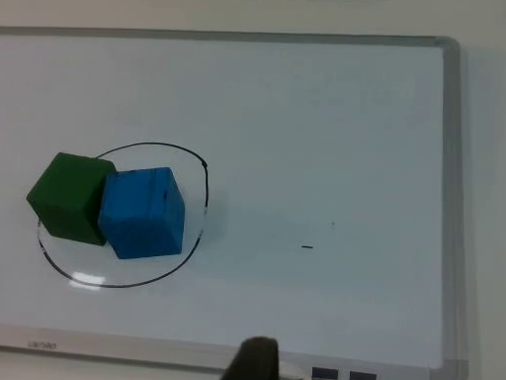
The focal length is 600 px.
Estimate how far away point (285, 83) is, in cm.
60.5
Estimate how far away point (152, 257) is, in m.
0.47
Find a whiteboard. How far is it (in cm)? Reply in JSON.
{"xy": [316, 131], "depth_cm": 55.6}
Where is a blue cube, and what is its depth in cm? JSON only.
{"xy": [140, 218], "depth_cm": 43.3}
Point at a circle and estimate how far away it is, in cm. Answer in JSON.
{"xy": [92, 267], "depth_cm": 47.3}
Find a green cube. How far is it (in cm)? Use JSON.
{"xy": [65, 196], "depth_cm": 45.5}
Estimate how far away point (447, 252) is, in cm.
45.9
